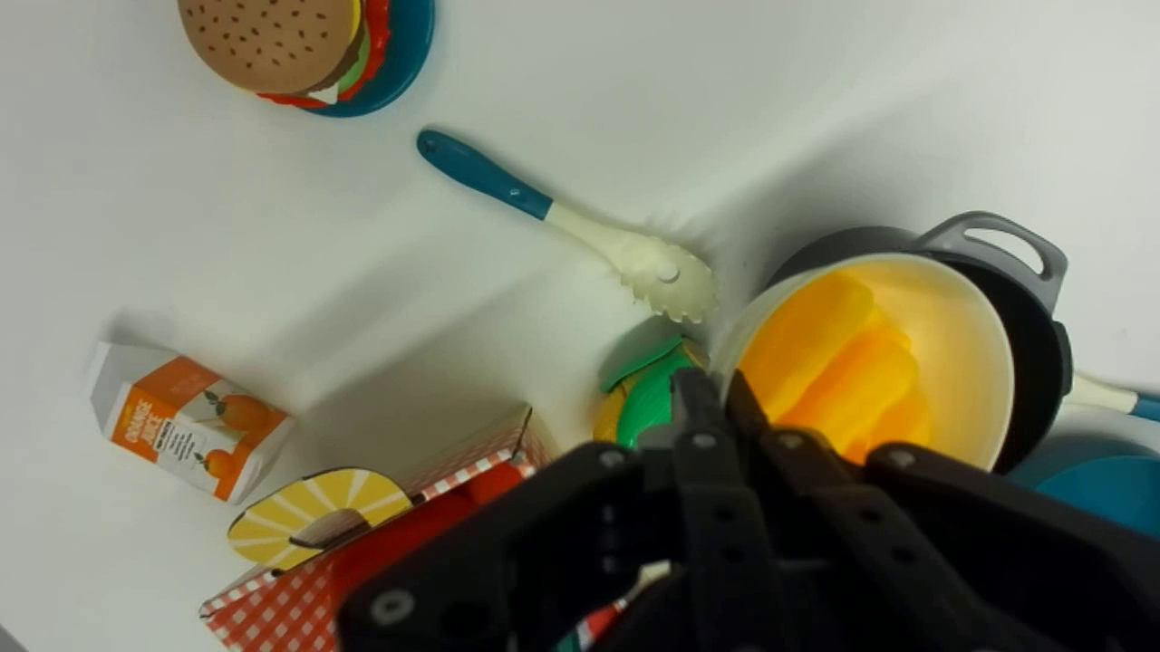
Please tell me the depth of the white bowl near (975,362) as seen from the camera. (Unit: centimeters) 18.7
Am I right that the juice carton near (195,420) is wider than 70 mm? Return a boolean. false
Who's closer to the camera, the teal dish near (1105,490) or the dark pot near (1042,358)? dark pot
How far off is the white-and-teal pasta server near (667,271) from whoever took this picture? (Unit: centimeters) 34.0
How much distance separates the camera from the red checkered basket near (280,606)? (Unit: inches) 14.0
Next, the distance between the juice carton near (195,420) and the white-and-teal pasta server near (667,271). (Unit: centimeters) 25.4
